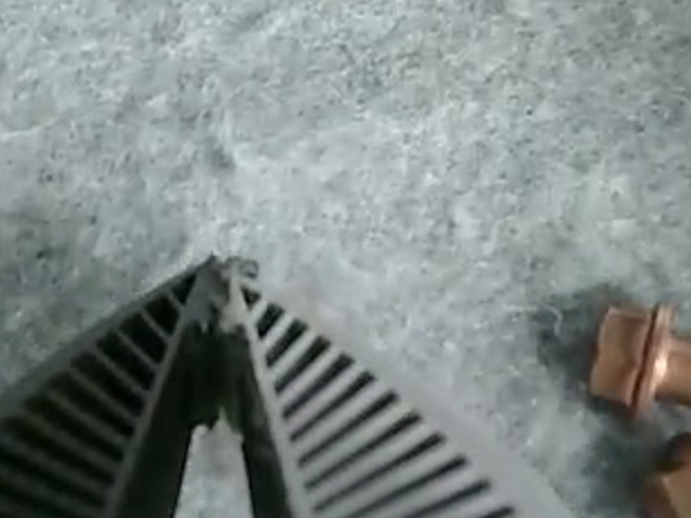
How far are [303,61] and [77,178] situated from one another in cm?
4.6

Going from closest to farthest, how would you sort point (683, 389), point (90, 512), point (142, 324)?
point (90, 512)
point (142, 324)
point (683, 389)

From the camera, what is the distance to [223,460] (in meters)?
0.17

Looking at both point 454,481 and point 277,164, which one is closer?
point 454,481

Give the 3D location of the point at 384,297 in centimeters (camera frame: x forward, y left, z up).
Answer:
(17.4, -0.7, -0.6)

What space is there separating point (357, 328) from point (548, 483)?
0.125 ft

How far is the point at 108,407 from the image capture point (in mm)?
105

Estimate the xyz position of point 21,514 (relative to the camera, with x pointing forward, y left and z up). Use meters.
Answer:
(0.090, 0.029, -0.023)

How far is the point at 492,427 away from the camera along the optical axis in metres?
0.17

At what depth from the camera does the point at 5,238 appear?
171 millimetres

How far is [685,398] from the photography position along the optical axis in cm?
15.6

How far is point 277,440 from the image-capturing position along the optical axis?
101mm

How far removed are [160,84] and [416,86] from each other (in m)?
0.05

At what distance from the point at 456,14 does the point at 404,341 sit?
6.2cm

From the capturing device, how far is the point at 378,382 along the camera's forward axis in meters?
0.11

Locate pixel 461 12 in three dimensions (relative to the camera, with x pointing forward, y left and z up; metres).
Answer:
(0.187, -0.022, 0.046)

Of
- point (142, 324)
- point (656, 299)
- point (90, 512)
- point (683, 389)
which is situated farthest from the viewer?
point (656, 299)

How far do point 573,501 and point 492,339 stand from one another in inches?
1.08

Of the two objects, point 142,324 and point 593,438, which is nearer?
point 142,324

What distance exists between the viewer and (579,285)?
177 millimetres

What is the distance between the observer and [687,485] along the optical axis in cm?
15.4

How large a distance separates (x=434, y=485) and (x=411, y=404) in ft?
0.04

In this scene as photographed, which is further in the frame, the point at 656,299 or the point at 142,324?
the point at 656,299
